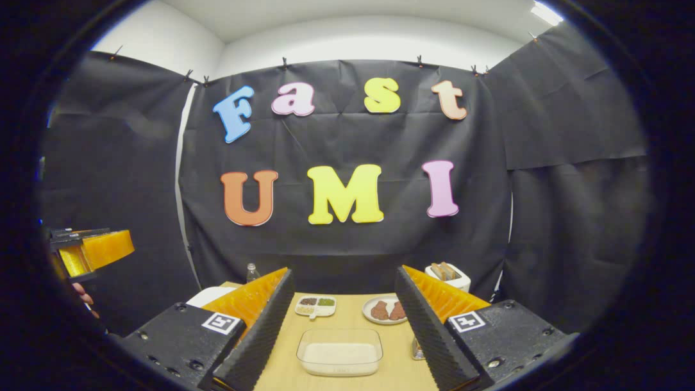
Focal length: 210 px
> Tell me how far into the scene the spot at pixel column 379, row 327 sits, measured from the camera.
Approx. 0.578 meters
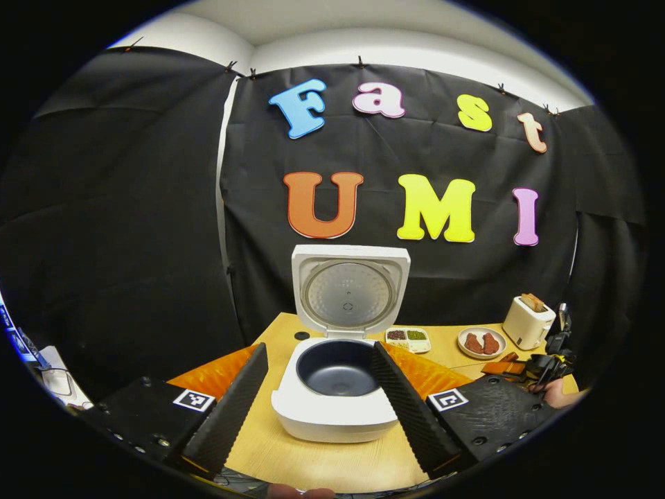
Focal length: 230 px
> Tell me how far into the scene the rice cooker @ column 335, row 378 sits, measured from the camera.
Approx. 0.418 meters
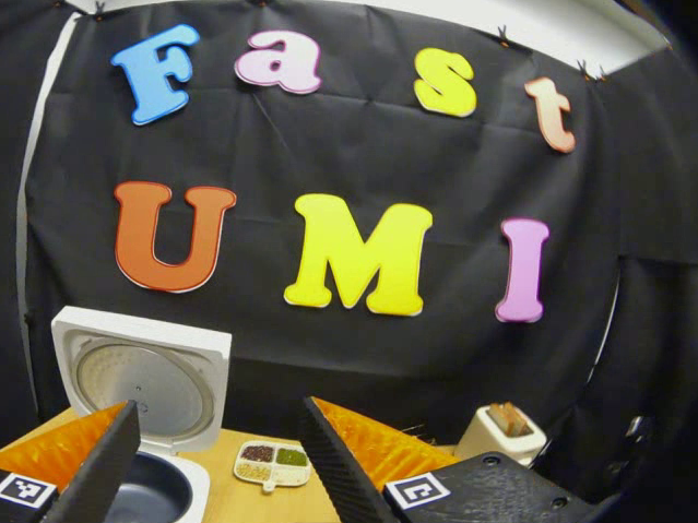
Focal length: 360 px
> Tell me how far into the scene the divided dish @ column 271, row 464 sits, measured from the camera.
Approx. 0.567 meters
